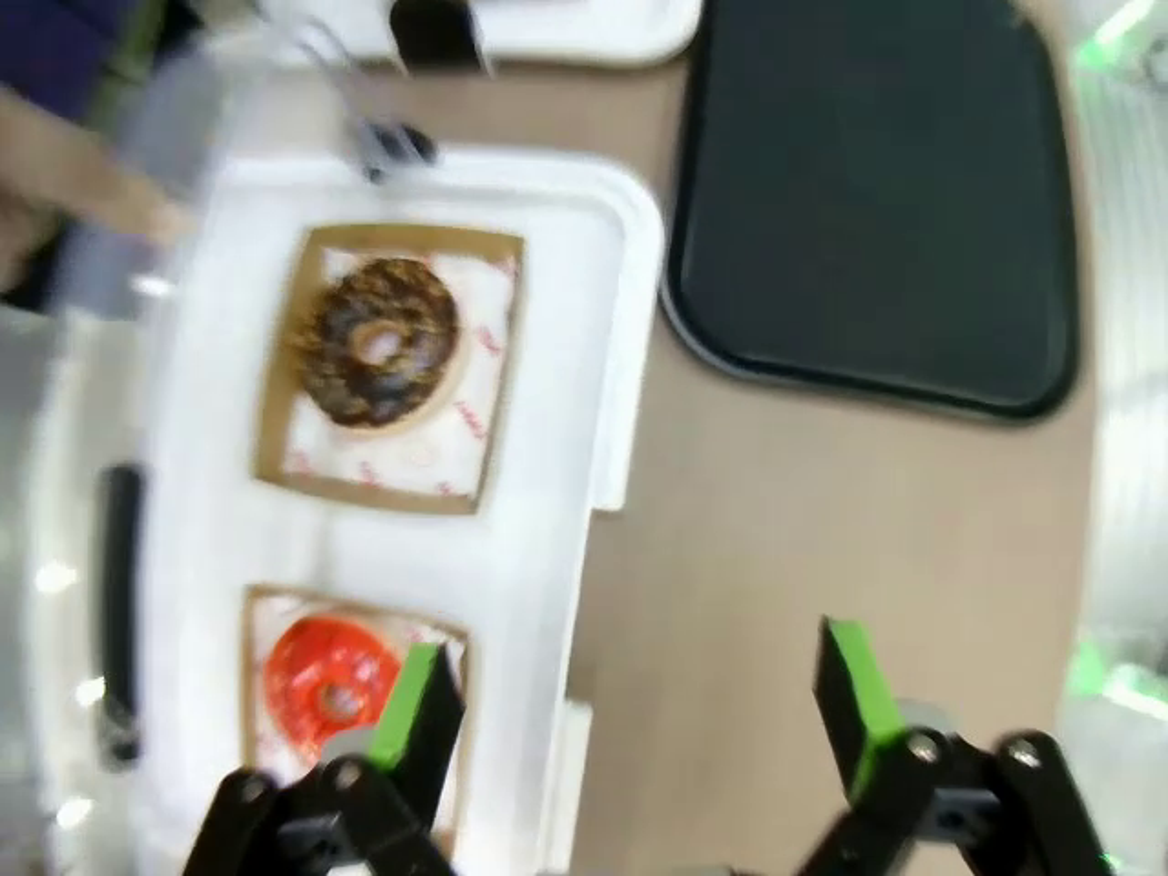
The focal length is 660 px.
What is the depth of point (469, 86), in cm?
37.1
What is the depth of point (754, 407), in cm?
34.2
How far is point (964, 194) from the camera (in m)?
0.342
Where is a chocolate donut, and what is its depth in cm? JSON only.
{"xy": [391, 302], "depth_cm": 32.6}
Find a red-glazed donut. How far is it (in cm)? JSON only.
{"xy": [331, 674], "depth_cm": 30.8}
